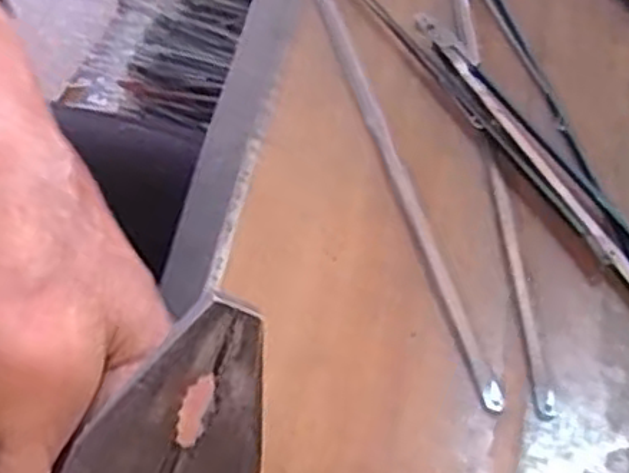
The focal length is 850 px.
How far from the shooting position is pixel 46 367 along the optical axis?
16.0 cm

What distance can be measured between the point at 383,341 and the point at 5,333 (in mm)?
107

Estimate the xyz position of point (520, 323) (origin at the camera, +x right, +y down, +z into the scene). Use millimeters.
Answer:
(56, 23, 228)

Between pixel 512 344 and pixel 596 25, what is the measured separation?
11.9cm

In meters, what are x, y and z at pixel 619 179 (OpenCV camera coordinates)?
(0.092, -0.017, 0.250)

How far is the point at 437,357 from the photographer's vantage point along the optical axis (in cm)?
23.0

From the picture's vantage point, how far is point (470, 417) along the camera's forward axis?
221mm

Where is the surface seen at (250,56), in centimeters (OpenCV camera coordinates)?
(-2.1, -6.0, 28.6)

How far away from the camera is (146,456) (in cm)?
10.1

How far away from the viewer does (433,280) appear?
9.33 inches

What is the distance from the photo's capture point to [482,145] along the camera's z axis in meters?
0.256

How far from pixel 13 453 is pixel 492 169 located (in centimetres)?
15.4

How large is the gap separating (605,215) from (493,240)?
0.106ft

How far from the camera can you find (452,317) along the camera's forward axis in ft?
0.763

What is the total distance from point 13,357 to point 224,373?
7.1 centimetres

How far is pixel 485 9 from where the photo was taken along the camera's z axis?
287 mm

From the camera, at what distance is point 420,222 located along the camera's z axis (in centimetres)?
24.4
